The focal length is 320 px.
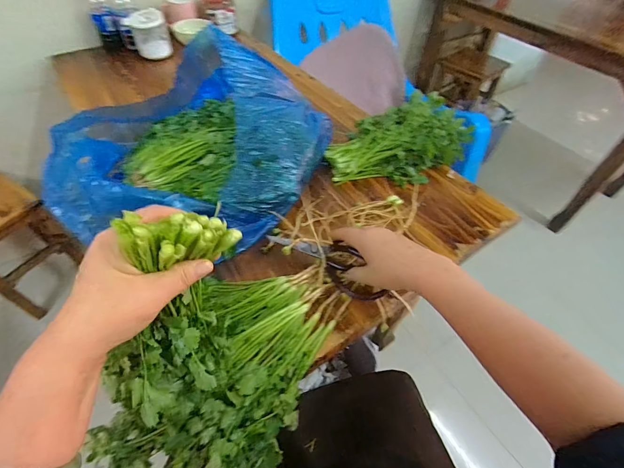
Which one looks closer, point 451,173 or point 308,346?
point 308,346

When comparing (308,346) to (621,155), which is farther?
(621,155)

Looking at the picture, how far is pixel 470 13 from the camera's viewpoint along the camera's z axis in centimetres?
183.0

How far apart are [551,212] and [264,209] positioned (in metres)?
1.759

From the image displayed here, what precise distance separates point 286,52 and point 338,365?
114.9 cm

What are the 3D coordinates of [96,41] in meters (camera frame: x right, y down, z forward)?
(-0.653, -0.584, 0.981)

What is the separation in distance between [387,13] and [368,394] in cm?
133.4

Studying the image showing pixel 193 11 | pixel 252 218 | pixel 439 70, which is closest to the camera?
pixel 252 218

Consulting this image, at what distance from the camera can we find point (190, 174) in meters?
0.542

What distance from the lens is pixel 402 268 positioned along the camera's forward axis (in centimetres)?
37.1

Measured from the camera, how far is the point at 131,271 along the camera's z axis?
0.764 feet

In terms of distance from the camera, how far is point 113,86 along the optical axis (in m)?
0.852

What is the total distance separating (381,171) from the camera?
63.2cm

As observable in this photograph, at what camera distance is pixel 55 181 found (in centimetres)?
46.0

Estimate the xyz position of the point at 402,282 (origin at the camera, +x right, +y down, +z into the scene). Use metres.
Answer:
(0.104, 0.056, 0.374)

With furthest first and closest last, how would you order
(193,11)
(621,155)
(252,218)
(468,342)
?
(621,155)
(193,11)
(252,218)
(468,342)

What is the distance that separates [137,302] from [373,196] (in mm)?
448

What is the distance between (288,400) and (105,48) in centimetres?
114.4

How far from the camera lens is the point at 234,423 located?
344 mm

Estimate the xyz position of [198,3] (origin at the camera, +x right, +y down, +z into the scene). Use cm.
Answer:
(-36.1, -73.9, 103.6)

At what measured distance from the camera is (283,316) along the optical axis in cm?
41.8

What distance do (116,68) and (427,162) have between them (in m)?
0.899

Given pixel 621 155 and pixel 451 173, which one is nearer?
pixel 451 173
